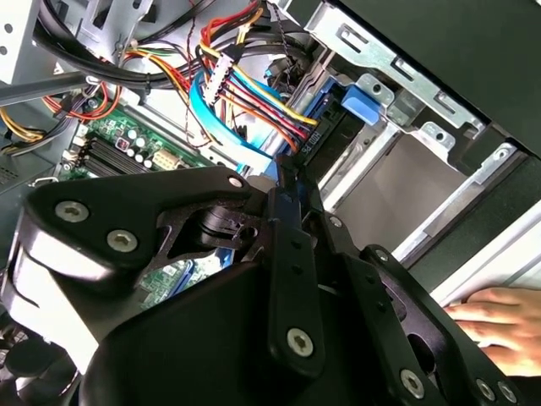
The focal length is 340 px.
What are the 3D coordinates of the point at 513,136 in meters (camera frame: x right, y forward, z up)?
(0.096, 0.130, 0.025)

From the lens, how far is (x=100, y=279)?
0.07 metres

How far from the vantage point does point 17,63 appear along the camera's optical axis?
0.14 meters

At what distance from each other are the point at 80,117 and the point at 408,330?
0.929 feet

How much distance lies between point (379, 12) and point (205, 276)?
317 mm

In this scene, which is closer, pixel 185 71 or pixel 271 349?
pixel 271 349

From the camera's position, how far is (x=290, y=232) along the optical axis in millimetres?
99

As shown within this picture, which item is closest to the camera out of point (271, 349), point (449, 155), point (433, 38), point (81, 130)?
point (271, 349)

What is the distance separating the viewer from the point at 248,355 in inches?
2.60

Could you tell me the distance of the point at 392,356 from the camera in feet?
0.24

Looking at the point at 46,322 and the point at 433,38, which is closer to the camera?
the point at 46,322

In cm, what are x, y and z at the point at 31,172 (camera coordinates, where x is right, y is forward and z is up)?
(-22.5, 31.4, 2.8)

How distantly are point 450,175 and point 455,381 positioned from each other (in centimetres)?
12.1

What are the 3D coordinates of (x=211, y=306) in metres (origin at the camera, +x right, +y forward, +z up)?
(-0.013, 0.073, -0.023)

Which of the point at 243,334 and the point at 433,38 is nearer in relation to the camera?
the point at 243,334

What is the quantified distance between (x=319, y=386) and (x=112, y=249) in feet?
0.17

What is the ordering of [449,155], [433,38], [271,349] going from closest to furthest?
[271,349] < [433,38] < [449,155]

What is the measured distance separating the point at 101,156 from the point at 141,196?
26.4 centimetres

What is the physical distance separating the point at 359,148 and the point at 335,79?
0.03m

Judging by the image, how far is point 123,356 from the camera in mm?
55

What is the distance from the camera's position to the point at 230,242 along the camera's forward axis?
117 millimetres

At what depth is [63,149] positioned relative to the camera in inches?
13.07

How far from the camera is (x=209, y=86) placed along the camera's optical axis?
0.13 m
